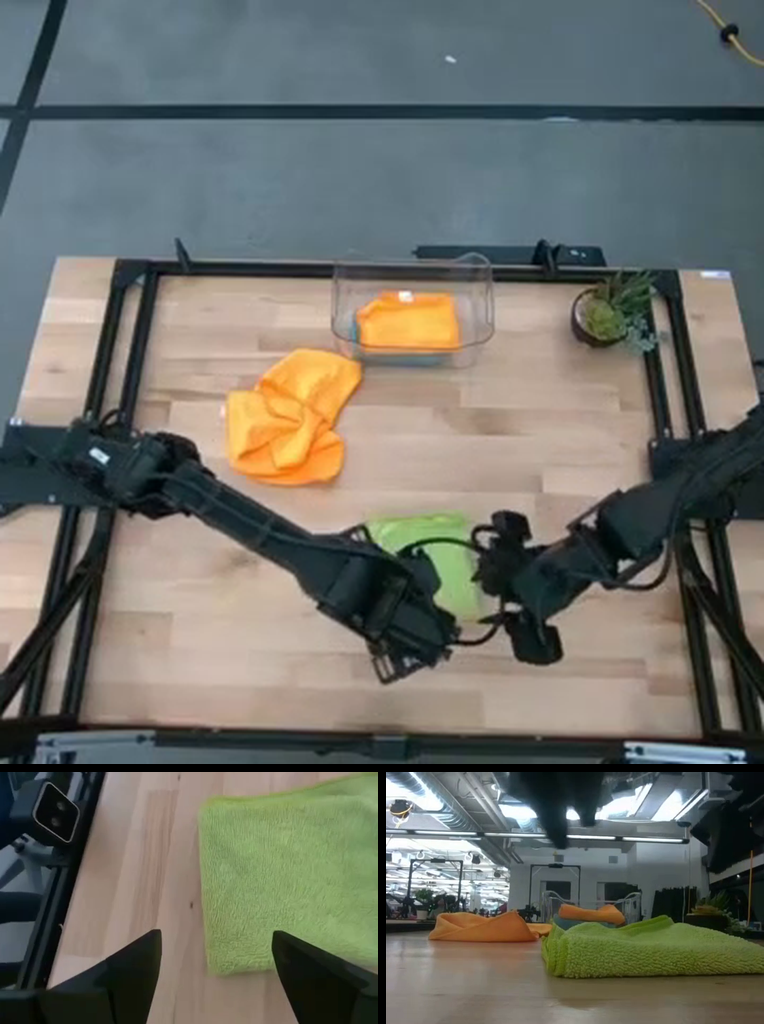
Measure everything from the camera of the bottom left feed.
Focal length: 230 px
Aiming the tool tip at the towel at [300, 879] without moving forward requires 7.2 centimeters to the right and 0.5 centimeters up.
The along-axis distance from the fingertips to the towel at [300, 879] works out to 9.1 centimeters.
